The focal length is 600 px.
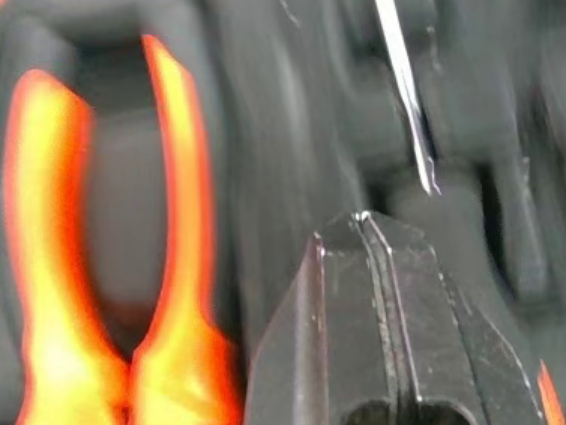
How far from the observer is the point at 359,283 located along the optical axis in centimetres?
7.1

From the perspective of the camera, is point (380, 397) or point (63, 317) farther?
point (63, 317)

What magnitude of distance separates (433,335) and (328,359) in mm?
12

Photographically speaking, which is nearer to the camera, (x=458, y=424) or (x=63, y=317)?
(x=458, y=424)

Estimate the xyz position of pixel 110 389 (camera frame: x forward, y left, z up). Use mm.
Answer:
(113, 32, -33)

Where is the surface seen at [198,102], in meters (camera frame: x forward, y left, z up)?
(0.129, 0.018, 0.024)

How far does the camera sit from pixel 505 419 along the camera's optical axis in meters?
0.06

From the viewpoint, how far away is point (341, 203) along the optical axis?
114 mm

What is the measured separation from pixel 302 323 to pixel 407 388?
0.045 ft

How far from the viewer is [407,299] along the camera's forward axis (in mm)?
69

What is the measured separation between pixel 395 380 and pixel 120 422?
0.225 feet

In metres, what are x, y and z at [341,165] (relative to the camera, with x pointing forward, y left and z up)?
(0.119, -0.012, 0.009)

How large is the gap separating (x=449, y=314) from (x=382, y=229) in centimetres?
1.8

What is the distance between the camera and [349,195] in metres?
0.12

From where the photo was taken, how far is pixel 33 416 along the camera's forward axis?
11.4 cm

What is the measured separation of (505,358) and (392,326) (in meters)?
0.01

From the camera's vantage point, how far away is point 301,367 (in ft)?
0.20

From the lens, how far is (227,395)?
0.348 ft

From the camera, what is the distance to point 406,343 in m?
0.06

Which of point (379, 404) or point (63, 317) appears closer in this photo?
point (379, 404)
